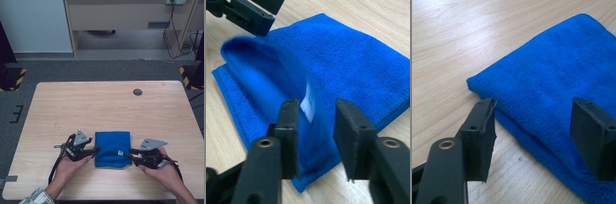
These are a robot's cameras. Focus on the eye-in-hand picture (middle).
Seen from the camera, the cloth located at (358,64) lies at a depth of 6.7 in.
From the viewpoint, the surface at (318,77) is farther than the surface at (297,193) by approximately 1.7 in.
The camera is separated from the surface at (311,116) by 5.0 in.
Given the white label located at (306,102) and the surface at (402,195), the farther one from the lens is the white label located at (306,102).
